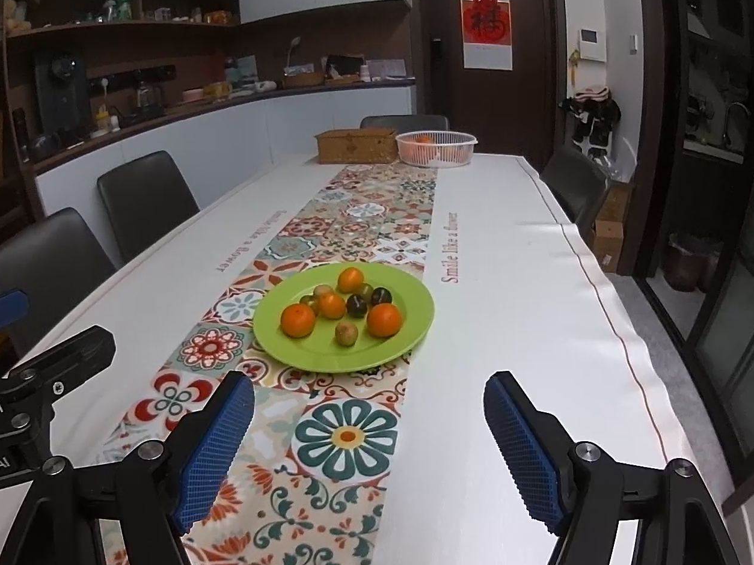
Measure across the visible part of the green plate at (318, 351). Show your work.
True span ≈ 21.7 cm
Edge pixels: (252, 322), (432, 313)
Span in the image = sqrt((432 - 252)^2 + (322 - 313)^2) = 180 px
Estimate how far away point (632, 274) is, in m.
1.814
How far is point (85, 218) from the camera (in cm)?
94.2
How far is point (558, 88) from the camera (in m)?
1.928
